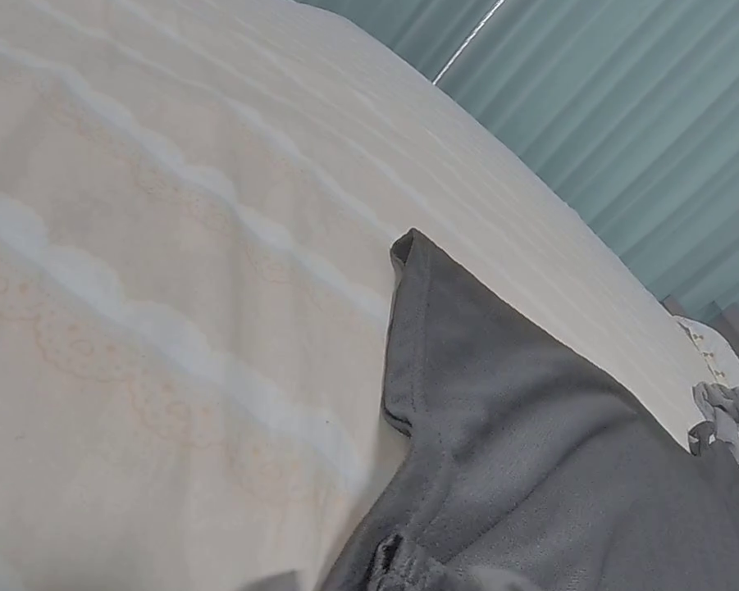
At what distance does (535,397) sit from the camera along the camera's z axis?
196 millimetres

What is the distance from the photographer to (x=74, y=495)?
70 mm

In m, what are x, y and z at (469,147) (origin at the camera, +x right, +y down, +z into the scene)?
(0.158, -0.242, 0.667)

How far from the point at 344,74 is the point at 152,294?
0.46 m

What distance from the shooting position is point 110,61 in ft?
0.65

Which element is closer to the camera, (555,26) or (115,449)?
(115,449)

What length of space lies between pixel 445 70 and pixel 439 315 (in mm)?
1559

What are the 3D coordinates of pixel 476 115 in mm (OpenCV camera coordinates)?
(392, -680, 1530)

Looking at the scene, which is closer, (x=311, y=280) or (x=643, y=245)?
(x=311, y=280)

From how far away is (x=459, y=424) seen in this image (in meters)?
0.15

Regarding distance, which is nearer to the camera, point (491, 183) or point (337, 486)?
point (337, 486)

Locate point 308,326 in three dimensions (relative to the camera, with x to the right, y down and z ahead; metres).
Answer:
(-0.022, 0.011, 0.150)

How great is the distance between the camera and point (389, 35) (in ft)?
4.85

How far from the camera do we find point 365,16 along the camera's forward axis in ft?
4.82

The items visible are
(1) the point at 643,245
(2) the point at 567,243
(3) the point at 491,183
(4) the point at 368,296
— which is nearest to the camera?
(4) the point at 368,296

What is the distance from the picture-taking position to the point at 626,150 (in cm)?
145.1

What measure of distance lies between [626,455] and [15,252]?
0.31m

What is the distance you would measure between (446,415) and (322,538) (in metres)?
0.07

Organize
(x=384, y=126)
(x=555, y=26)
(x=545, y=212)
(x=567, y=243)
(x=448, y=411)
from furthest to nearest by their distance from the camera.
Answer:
(x=555, y=26) → (x=545, y=212) → (x=567, y=243) → (x=384, y=126) → (x=448, y=411)

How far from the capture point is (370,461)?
0.12 metres

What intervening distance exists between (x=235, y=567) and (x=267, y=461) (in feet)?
0.10

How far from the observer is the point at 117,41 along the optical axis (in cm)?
22.0

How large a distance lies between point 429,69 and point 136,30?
145.5 centimetres
